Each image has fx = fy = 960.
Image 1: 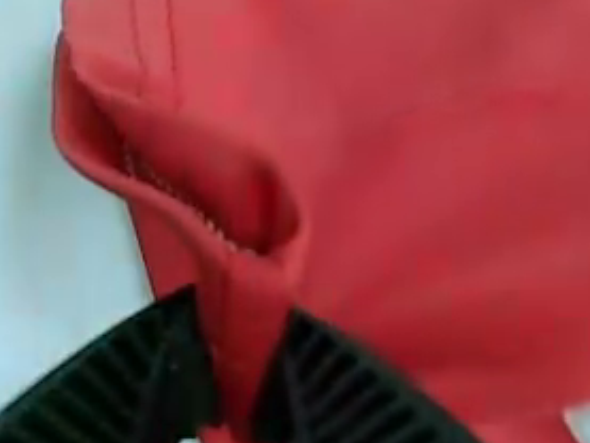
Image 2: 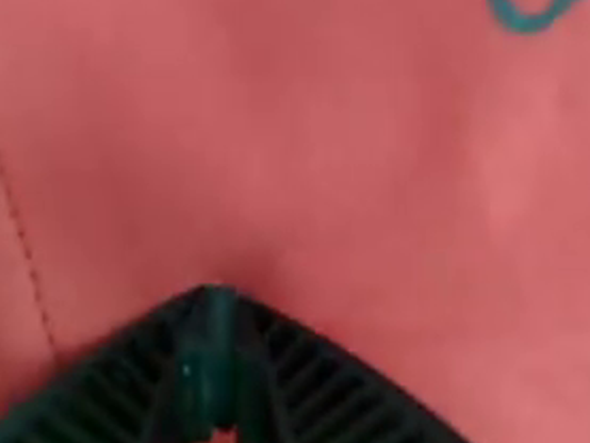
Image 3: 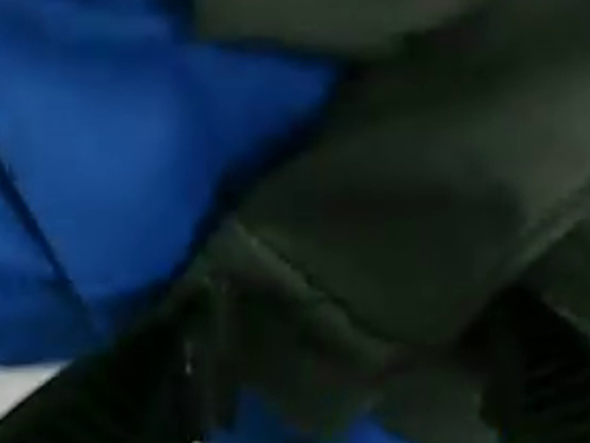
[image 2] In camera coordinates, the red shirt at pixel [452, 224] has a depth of 0.127 meters.
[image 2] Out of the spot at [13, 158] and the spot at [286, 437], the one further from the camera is the spot at [13, 158].
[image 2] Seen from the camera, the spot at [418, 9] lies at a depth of 0.119 meters.
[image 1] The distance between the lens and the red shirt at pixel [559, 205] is 0.181 meters.
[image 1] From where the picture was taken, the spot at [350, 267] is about 0.179 meters away.
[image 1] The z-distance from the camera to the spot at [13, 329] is 0.203 meters.
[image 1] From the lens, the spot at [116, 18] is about 0.172 meters away.
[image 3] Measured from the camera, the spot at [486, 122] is 0.106 meters away.
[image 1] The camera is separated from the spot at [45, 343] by 0.203 meters.
